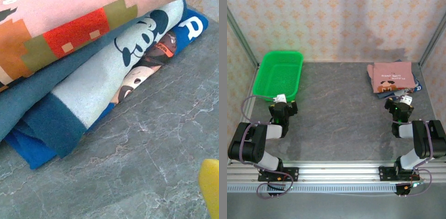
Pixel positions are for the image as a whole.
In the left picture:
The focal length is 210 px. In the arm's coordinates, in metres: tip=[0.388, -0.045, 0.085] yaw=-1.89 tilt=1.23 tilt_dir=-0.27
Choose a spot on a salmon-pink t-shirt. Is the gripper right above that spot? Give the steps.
Salmon-pink t-shirt: pixel (26, 11)
Spot straight below the gripper: (108, 213)
Offset right in the picture: about -0.041 m
Offset up in the picture: about 0.100 m
Picture right, in the arm's axes = (cos(yaw), sin(yaw)) = (cos(-1.89), sin(-1.89)) = (-0.314, -0.949)
Picture up, in the arm's axes = (-sin(yaw), cos(yaw)) = (0.949, -0.314)
Move = offset right * picture right + offset up * picture up = -0.041 * (-0.314, -0.949) + 0.100 * (0.949, -0.314) = (0.108, 0.008) m
New position = tip + move = (0.388, -0.045) + (0.108, 0.008) = (0.496, -0.037) m
Length of the move = sqrt(0.108^2 + 0.008^2) = 0.108 m
Lined up (within 0.02 m)? 0.108 >= 0.02, so no
